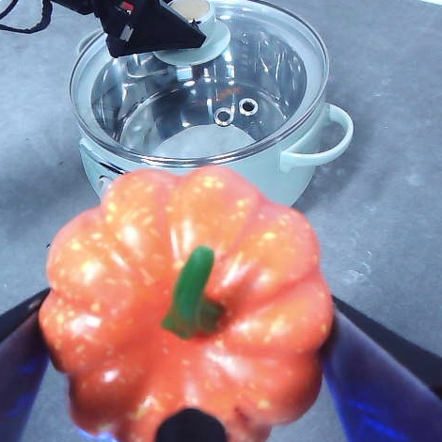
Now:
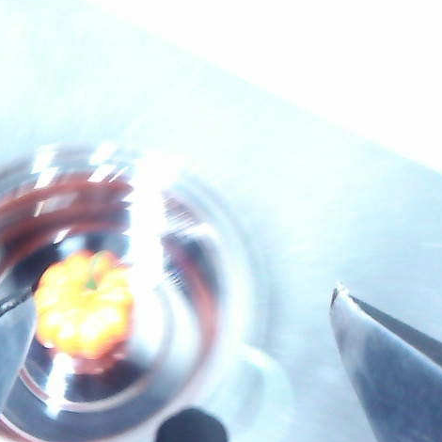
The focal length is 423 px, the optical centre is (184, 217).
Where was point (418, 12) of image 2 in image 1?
out of view
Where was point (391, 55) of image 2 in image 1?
out of view
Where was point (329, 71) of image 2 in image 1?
out of view
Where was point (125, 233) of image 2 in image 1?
[222, 78]
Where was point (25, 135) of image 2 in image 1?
hidden
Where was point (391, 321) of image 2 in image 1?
on the gripper
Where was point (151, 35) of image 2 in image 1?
out of view
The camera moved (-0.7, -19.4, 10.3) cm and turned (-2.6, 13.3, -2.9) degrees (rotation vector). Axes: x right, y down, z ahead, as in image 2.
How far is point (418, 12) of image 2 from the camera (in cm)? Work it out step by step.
In image 1: out of view, so can't triangulate
Depth by eye: about 46.7 cm
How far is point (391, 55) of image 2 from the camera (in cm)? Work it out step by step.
In image 1: out of view, so can't triangulate
Depth by eye: about 51.5 cm
